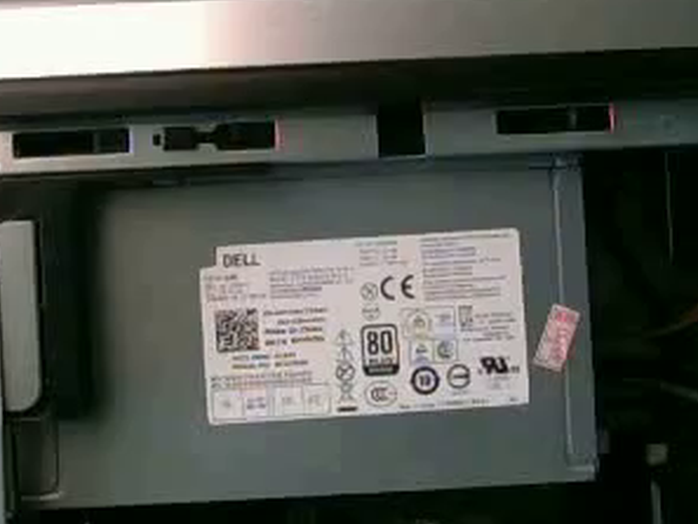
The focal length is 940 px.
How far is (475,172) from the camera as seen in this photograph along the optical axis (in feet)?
0.736

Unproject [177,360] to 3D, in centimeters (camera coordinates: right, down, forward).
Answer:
(-4.1, 2.3, 22.3)

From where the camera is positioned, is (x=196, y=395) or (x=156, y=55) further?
(x=156, y=55)

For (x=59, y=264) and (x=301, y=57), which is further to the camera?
(x=301, y=57)

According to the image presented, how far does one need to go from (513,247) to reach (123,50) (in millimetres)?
217

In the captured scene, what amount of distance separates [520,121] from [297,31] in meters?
0.184

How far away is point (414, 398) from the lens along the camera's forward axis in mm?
225

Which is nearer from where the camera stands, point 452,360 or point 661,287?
point 452,360

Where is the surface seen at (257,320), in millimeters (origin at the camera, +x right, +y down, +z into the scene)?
(-22, 14, 224)

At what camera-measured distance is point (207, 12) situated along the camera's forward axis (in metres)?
0.377

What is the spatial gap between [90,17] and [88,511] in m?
0.223

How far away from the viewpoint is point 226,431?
224 mm

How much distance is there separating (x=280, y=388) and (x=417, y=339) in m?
0.035

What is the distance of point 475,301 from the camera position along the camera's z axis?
0.225 m

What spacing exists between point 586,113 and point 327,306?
0.249 ft

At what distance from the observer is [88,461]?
0.728ft

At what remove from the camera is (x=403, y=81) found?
211 mm

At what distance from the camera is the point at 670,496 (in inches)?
14.01

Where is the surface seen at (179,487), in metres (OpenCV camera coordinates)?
(-0.040, 0.054, 0.223)

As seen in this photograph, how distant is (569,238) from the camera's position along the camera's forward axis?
226 millimetres

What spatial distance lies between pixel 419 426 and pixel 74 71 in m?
0.230
